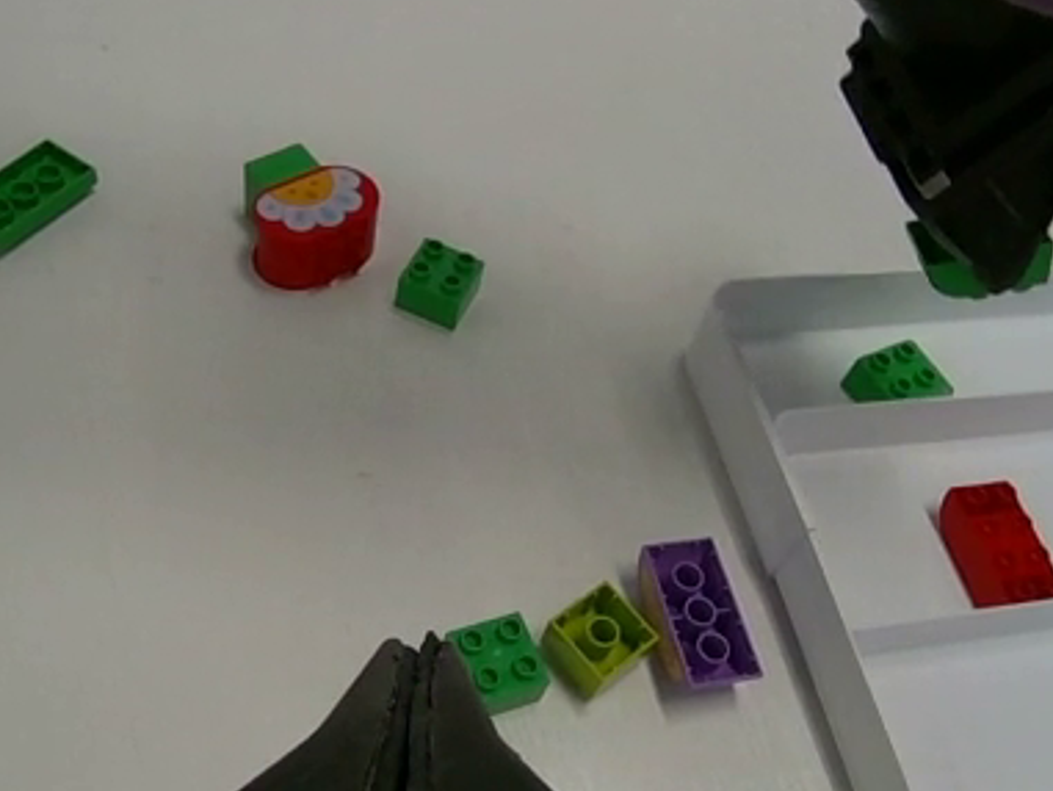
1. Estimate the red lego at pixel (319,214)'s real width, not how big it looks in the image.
2.2 inches
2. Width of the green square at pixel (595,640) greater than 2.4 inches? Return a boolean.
False
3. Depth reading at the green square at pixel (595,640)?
17.3 inches
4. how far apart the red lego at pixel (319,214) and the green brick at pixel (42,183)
5.3 inches
